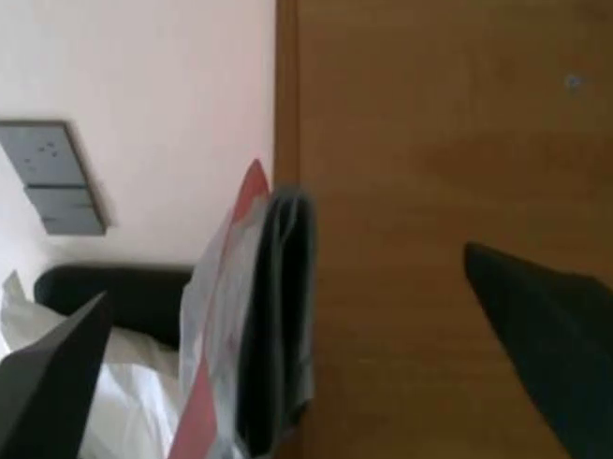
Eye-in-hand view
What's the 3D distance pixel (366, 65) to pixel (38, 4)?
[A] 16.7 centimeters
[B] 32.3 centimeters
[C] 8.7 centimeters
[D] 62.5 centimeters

B

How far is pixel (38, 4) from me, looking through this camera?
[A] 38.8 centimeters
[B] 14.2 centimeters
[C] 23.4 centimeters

A

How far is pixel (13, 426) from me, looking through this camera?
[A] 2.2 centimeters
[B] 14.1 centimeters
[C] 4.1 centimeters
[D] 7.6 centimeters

D

